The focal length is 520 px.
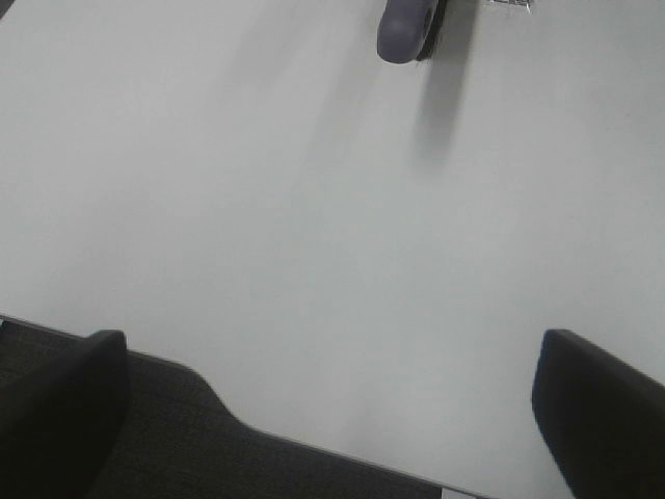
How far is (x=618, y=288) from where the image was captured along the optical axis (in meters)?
0.357

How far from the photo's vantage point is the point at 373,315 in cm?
34.3

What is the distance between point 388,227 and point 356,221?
0.023 meters

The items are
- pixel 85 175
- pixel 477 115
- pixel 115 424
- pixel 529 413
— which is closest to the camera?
pixel 115 424

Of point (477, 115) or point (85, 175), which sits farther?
point (477, 115)

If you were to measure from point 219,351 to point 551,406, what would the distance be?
0.816 ft

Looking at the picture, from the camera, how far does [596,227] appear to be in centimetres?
38.0

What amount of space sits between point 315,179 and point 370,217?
0.173ft

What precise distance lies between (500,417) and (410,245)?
0.405ft

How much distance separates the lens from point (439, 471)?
299mm

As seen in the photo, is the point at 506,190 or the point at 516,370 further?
the point at 506,190

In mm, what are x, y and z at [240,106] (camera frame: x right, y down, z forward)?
(-76, -103, 428)

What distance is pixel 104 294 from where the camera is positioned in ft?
1.135

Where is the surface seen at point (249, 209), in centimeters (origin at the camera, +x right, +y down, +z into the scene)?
(-6.1, -1.6, 38.0)

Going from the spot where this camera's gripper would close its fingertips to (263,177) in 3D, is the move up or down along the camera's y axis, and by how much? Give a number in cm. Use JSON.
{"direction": "up", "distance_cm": 7.2}

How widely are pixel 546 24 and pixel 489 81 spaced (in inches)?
3.81

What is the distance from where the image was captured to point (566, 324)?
344 mm

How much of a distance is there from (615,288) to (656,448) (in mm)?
310

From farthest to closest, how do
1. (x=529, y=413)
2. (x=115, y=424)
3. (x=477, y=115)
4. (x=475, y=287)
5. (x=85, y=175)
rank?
(x=477, y=115)
(x=85, y=175)
(x=475, y=287)
(x=529, y=413)
(x=115, y=424)

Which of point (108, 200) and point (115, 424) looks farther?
point (108, 200)

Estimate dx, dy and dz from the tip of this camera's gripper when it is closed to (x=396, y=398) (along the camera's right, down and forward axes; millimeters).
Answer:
(39, 71, 198)

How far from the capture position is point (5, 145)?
0.402 m

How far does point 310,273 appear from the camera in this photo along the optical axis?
356 mm

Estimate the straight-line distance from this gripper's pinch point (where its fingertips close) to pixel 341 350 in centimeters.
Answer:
21.6

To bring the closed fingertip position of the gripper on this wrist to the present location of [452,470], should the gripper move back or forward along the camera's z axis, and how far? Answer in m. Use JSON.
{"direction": "forward", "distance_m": 0.180}

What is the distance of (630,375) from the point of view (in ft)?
0.314

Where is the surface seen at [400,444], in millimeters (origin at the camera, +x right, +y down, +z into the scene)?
(40, 125, 306)
